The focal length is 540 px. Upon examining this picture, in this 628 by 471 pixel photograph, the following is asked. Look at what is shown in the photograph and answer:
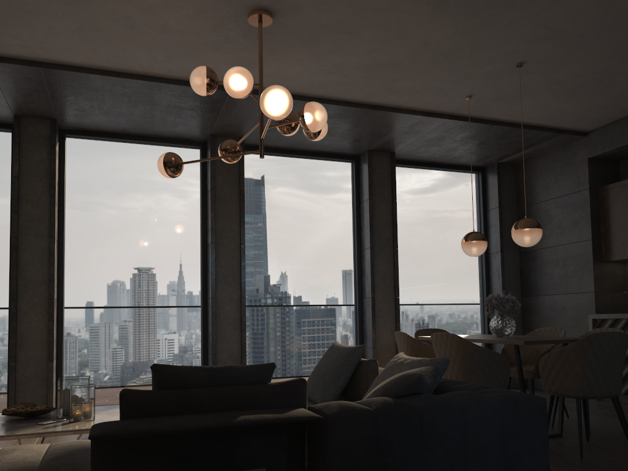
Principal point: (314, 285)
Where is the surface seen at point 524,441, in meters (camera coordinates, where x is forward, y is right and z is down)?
(2.41, 0.94, 0.70)

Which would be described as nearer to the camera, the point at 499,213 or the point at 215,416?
the point at 215,416

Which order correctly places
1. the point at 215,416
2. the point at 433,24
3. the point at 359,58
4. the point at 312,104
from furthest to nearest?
1. the point at 359,58
2. the point at 433,24
3. the point at 312,104
4. the point at 215,416

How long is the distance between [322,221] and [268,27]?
118 inches

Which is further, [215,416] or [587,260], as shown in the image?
[587,260]

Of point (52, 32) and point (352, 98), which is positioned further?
point (352, 98)

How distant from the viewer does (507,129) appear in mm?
5987

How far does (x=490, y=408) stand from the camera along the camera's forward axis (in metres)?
2.40

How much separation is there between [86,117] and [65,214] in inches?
40.3

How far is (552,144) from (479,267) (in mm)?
1802

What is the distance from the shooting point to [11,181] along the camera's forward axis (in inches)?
216

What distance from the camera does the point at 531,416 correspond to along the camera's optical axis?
96.4 inches

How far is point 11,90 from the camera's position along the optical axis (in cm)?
475

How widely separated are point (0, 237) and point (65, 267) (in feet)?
2.18

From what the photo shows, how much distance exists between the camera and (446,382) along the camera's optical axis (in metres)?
2.96

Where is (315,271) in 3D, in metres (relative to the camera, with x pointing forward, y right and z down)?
(6.59, 0.02, -0.17)

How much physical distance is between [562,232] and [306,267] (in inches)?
124

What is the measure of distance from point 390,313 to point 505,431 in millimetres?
4196

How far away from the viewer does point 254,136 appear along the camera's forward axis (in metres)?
6.05

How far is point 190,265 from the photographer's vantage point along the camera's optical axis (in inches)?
239

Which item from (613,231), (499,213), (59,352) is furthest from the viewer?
(499,213)

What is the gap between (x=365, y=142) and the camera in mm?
6335

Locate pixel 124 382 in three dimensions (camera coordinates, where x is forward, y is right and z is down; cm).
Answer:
(576, -202, 104)
